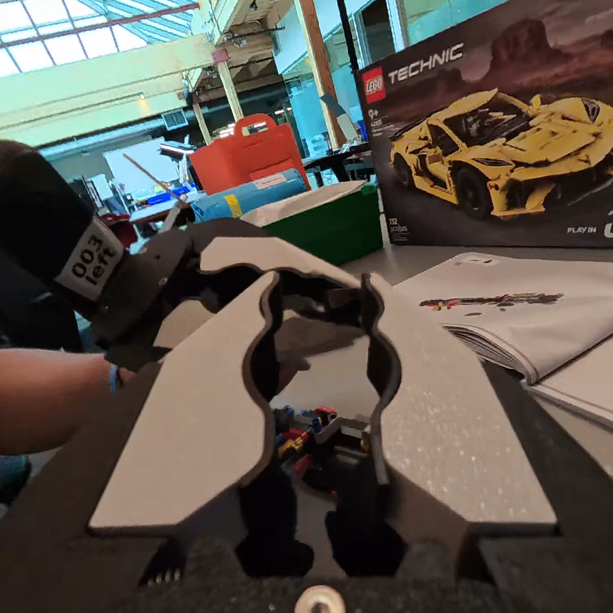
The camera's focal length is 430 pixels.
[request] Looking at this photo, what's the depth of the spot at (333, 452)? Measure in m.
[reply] 0.276 m
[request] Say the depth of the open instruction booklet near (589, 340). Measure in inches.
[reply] 11.5 in
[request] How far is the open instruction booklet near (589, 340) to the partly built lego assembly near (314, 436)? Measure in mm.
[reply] 206 mm
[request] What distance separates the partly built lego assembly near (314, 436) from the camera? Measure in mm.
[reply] 270 mm
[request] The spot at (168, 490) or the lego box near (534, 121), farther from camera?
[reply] the lego box near (534, 121)
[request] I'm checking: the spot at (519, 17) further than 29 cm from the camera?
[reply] yes
